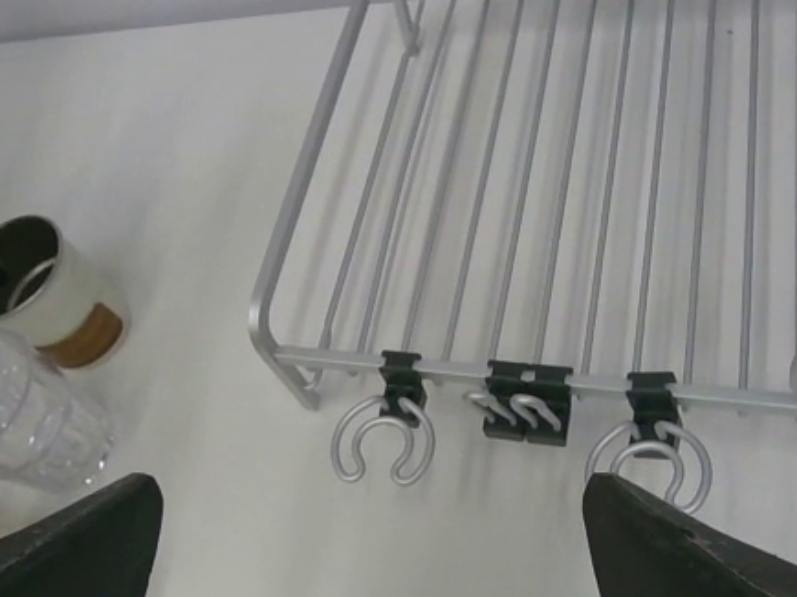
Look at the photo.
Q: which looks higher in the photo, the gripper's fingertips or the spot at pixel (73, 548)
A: the gripper's fingertips
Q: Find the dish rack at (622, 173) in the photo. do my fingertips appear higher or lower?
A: lower
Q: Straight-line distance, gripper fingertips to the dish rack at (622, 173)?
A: approximately 36.9 cm
